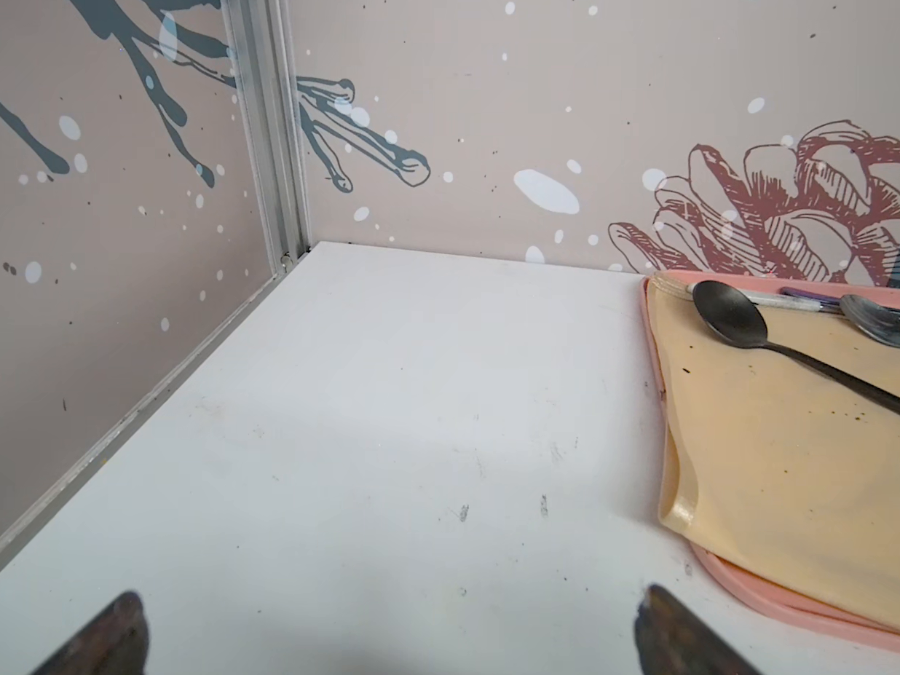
**Question:** Looking at the image, how far left or right of the fingertips is the pink tray located at column 754, row 590? [cm]
**Answer:** 14.6 right

**Question:** How far in the gripper's pointing direction does the pink tray located at column 754, row 590 lie beyond the fingertips? [cm]
**Answer:** 6.7

